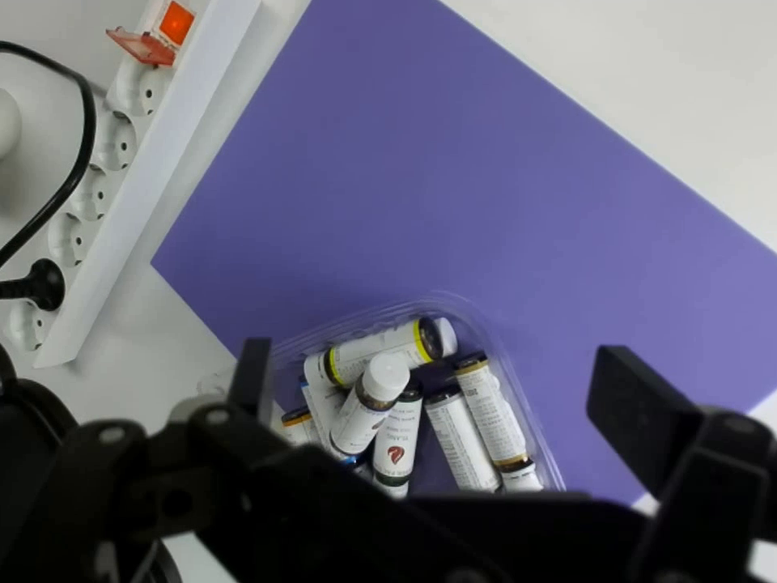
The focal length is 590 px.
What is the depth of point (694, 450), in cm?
10.0
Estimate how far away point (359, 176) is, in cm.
36.3
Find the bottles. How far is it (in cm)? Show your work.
Position in the image: (397, 441)
Edges: (376, 438), (417, 445)
Size in pixels = √((417 - 376)² + (445 - 438)²) = 42 px
True size ≈ 2.4 cm
Distance = focal length × true size / size in pixels = 590 × 2.4 / 42 = 33.7 cm
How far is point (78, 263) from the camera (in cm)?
43.3
